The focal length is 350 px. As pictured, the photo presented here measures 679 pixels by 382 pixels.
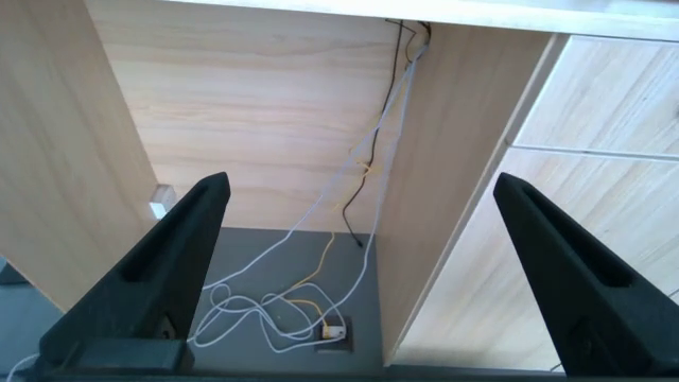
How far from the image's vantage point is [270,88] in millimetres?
919

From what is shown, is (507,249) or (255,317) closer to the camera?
(507,249)

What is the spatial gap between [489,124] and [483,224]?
0.15m

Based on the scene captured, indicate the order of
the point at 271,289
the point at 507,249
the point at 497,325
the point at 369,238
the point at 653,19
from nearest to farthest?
1. the point at 653,19
2. the point at 507,249
3. the point at 497,325
4. the point at 271,289
5. the point at 369,238

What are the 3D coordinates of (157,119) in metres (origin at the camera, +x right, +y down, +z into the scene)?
(-0.493, -0.230, 0.995)

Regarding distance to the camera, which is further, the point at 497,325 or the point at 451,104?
the point at 497,325

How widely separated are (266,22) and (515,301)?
77.5 cm

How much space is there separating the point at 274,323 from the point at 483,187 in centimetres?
81.6

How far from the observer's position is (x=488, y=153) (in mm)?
466

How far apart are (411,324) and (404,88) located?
0.55 metres

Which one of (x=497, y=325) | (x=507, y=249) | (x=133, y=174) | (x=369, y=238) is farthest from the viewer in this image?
(x=369, y=238)

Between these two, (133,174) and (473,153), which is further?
(133,174)

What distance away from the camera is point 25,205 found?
2.261ft

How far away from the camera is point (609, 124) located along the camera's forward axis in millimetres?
403

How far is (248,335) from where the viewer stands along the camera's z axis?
1.08m

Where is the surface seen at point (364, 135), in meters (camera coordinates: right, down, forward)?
(0.073, -0.189, 1.012)

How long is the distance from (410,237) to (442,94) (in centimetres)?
32.3

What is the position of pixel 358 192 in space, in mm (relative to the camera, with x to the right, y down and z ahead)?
(64, -34, 1170)

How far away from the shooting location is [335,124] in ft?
3.24

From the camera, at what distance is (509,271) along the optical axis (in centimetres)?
62.1

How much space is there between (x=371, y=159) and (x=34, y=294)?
1132 millimetres

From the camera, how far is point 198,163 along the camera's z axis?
1.11 m

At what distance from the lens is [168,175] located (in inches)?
45.03
